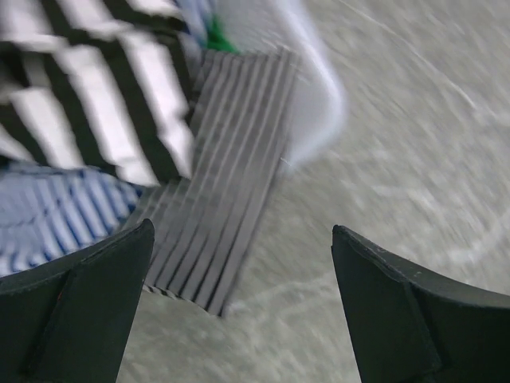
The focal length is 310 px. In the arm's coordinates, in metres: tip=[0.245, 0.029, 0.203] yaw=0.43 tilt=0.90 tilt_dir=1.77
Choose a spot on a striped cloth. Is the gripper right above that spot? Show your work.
Striped cloth: pixel (103, 104)
Going straight down, the gripper lands at: (219, 218)
Error right in the picture ~ -0.073 m
Error up in the picture ~ 0.071 m
Picture right, in the arm's axes = (cos(yaw), sin(yaw)) = (cos(0.43), sin(0.43)) = (0.909, 0.417)
Picture up, in the arm's axes = (-sin(yaw), cos(yaw)) = (-0.417, 0.909)
Move = error right * picture right + error up * picture up = -0.073 * (0.909, 0.417) + 0.071 * (-0.417, 0.909) = (-0.096, 0.034) m
Target = tip + move = (0.245, 0.029) + (-0.096, 0.034) = (0.149, 0.063) m
Length of the move = sqrt((-0.096)**2 + 0.034**2) = 0.102 m
Lined up (within 0.02 m)? 0.102 >= 0.02, so no
